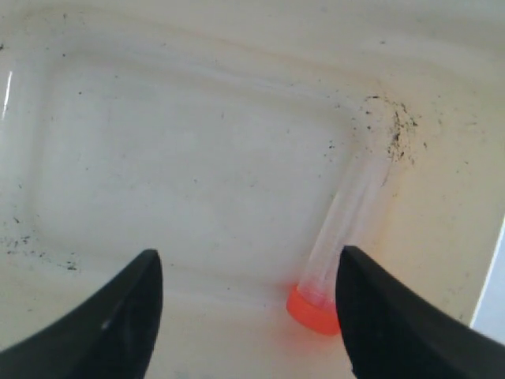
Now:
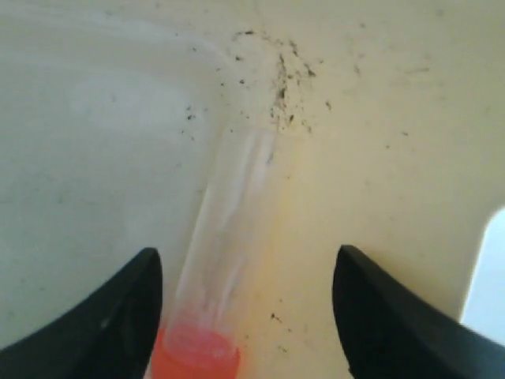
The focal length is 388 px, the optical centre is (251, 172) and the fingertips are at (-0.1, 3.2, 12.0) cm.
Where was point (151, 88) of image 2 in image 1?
[309, 126]
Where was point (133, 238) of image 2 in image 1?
[287, 218]
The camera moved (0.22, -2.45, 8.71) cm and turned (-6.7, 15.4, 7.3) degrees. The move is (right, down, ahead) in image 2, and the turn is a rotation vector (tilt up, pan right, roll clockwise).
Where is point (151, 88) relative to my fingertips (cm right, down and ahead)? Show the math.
In image 1: (309, 126)
Lens distortion: small
With the camera's turn undone = (309, 126) rotated by (6.7, -15.4, -7.3) degrees = (195, 79)
Parallax in x = 195 - 151 = 44 px
Pixels from centre = 195 - 251 = -56 px
Depth = (focal length × move right - pixels from centre × move ahead) / parallax = (388 × 0.22 - (-56) × 8.71) / 44 = (85.36 - (-487.76)) / 44 = 573.12 / 44 = 13.0 cm
Right of the camera = (x - centre x) × depth / focal length = (151 - 251) × 13.0 / 388 = -3.4 cm
Down from the camera = (y - centre y) × depth / focal length = (88 - 172) × 13.0 / 388 = -2.8 cm
From the fingertips = (right, down, depth) - fingertips = (-3.4, -2.8, 13.0) - (-0.1, 3.2, 12.0) = (-3.3, -6.0, 1.0) cm
Between the fingers? no
